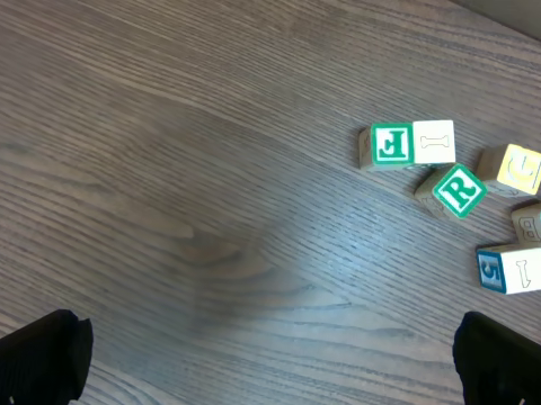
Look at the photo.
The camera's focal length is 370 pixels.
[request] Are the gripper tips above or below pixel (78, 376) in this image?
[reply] above
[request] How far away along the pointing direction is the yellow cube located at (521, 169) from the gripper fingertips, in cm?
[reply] 17.2
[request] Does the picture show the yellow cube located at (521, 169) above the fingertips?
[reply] yes
